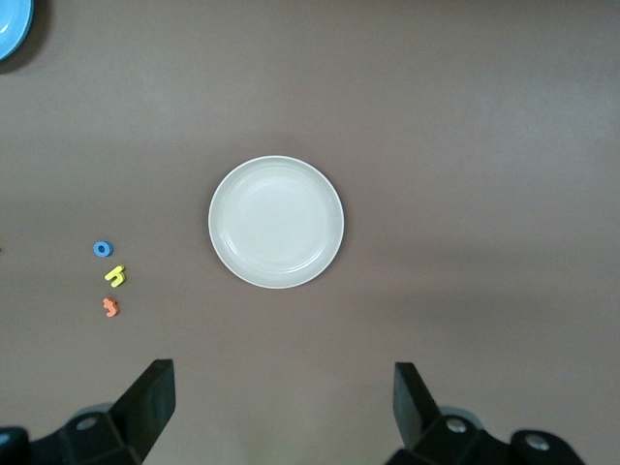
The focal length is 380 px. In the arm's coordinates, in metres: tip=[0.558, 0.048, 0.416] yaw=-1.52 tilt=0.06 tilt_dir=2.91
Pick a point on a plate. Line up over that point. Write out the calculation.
Plate: at (276, 217)
Going straight down, the gripper lands at: (307, 226)
Error right in the picture: about -0.046 m
Error up in the picture: about 0.014 m
Picture right, in the arm's axes = (cos(yaw), sin(yaw)) = (cos(-1.52), sin(-1.52)) = (0.051, -0.999)
Picture up, in the arm's axes = (-sin(yaw), cos(yaw)) = (0.999, 0.051)
Move = error right * picture right + error up * picture up = -0.046 * (0.051, -0.999) + 0.014 * (0.999, 0.051) = (0.012, 0.047) m
New position = tip + move = (0.558, 0.048) + (0.012, 0.047) = (0.570, 0.095) m
Distance to move = sqrt(0.012^2 + 0.047^2) = 0.049 m
Lined up already (within 0.02 m)? 0.049 >= 0.02, so no
